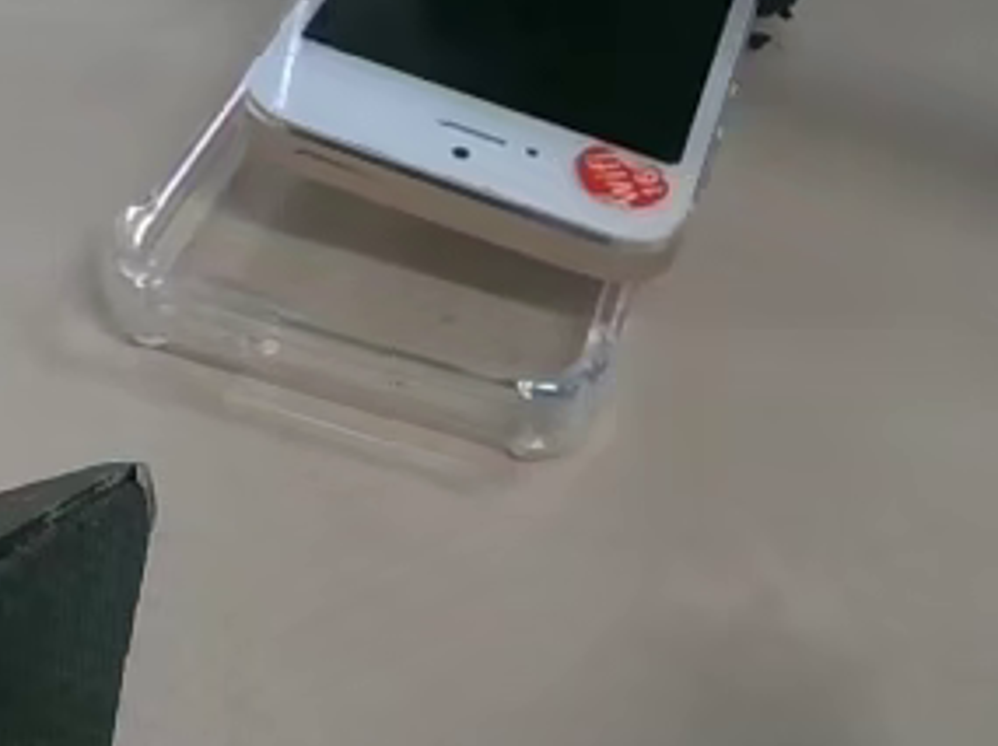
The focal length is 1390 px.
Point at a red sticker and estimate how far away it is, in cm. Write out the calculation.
Position in the image: (614, 176)
Endpoints: (574, 163), (665, 198)
Size in pixels = √((665 − 574)² + (198 − 163)²) = 97 px
Actual size ≈ 1.1 cm
Distance = focal length × actual size ÷ size in pixels = 1390 × 1.1 ÷ 97 = 15.8 cm
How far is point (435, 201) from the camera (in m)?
0.16
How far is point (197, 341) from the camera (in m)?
0.15
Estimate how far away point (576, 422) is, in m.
0.15
